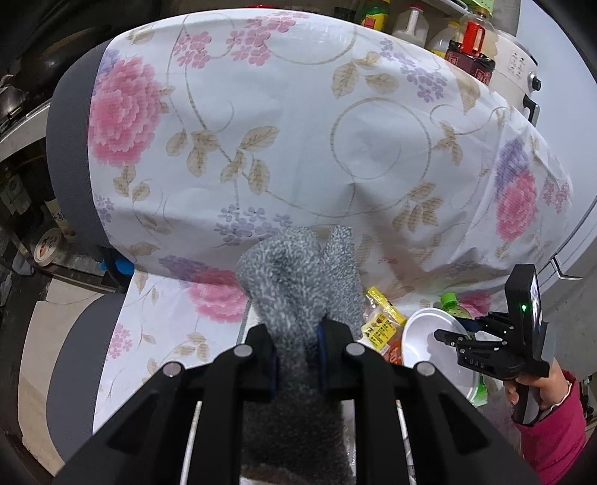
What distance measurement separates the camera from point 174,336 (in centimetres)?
27.0

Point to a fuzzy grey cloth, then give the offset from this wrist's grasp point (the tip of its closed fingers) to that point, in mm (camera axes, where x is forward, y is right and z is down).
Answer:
[298,276], offset (-29, 1, -24)

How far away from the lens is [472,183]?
19.1 cm

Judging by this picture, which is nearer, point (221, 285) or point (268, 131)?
point (268, 131)

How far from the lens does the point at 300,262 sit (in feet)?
0.339

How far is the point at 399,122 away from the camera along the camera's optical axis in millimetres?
155

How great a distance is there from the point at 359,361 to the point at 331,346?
0.014 m

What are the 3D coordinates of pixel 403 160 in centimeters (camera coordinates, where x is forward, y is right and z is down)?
(17.3, 9.2, -7.9)

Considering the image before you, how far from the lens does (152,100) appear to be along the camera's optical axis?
0.140 metres

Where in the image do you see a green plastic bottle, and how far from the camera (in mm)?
[449, 300], 328 mm

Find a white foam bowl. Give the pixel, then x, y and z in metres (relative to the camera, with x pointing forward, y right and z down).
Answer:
(425, 336), at (0.282, 0.186, 0.123)

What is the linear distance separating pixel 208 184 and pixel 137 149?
0.086m

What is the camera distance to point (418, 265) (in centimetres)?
27.4

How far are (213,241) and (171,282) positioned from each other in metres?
0.151

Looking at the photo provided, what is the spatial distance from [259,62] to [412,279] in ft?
1.064

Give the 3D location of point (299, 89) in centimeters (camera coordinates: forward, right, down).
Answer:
(14.3, 0.1, -12.4)

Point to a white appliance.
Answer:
(518, 66)

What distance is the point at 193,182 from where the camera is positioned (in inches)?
7.22

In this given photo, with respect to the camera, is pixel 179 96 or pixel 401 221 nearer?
pixel 179 96

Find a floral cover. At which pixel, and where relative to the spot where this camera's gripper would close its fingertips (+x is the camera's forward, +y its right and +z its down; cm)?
[298, 130], offset (3.0, 0.1, -12.8)

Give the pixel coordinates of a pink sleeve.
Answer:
(552, 429)

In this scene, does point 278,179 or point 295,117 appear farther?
point 278,179

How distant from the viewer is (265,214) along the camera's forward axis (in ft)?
0.656
